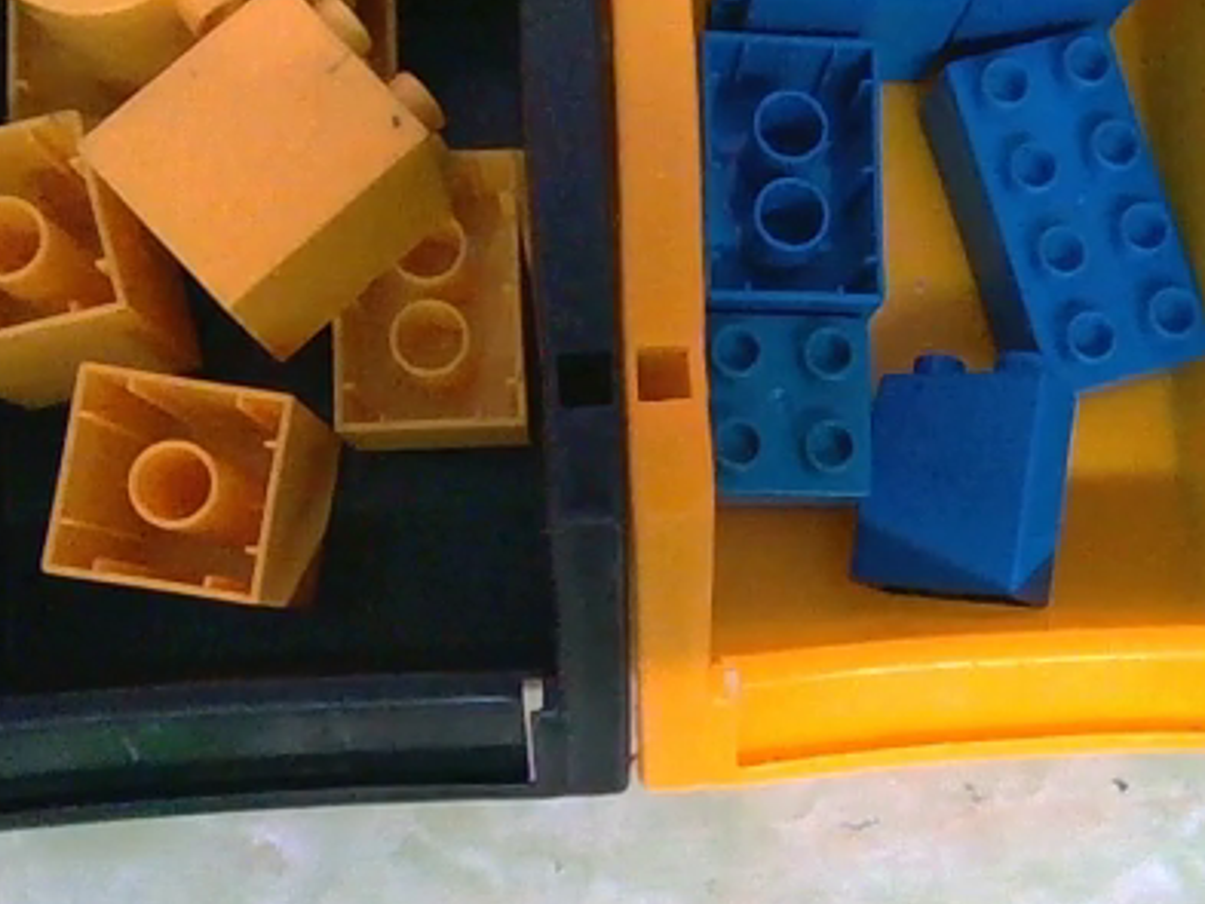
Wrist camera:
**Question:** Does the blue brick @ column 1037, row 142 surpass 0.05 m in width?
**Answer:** Nope

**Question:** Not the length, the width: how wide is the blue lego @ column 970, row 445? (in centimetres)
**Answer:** 3.3

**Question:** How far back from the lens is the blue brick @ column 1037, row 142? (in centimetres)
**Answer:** 21.2

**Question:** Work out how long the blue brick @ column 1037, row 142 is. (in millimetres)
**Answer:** 62

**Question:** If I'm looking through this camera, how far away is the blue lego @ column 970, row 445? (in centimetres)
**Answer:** 20.4

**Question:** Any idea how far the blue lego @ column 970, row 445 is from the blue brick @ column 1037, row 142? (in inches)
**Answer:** 2.2

